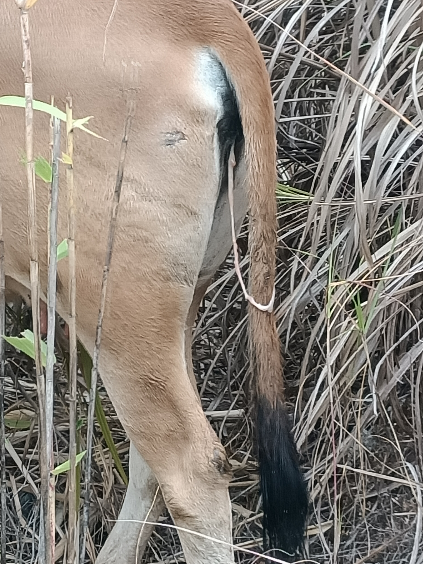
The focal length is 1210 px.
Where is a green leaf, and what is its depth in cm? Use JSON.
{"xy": [99, 410], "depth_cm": 216.0}
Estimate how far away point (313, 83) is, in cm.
257.7
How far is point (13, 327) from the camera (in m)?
2.556
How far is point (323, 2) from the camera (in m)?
2.458
